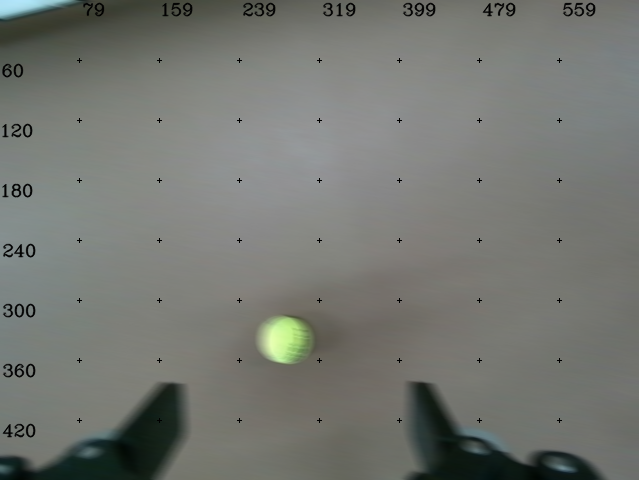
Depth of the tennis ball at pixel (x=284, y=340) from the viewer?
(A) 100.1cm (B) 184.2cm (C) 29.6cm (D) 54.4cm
D
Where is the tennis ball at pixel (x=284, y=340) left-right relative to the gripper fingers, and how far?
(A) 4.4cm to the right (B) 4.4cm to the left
B
